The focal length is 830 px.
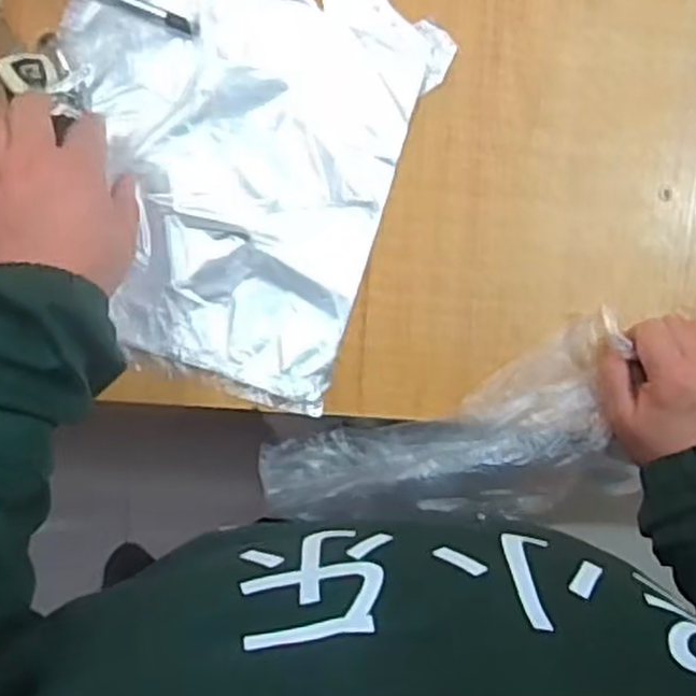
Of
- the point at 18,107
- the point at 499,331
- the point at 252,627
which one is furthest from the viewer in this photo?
the point at 499,331

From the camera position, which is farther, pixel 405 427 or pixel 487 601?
pixel 405 427

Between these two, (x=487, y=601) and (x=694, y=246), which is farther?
(x=694, y=246)

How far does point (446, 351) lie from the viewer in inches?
23.20

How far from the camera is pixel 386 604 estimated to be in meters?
0.294

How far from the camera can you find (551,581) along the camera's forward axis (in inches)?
11.97

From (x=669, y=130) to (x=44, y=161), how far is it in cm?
42.0

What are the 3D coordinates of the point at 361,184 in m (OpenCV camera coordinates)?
(0.011, -0.114, 0.592)

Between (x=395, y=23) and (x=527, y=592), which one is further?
(x=395, y=23)

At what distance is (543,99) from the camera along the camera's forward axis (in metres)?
0.595

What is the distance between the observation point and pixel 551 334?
58.8cm

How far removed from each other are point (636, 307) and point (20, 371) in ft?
1.339

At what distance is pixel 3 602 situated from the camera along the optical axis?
401 mm

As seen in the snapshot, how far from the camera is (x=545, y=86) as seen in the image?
0.595 m

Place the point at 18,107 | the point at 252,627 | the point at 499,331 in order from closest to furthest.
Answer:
1. the point at 252,627
2. the point at 18,107
3. the point at 499,331

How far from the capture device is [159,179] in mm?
599

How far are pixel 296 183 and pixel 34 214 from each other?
17.9 centimetres

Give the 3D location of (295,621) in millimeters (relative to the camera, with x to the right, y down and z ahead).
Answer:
(-18, 97, 291)

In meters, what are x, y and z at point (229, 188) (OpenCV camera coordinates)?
(-0.079, -0.108, 0.584)

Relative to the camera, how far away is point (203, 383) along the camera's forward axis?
594 mm

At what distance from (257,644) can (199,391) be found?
327 mm

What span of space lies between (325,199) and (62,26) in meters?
0.204

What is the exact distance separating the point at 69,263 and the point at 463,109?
287 millimetres
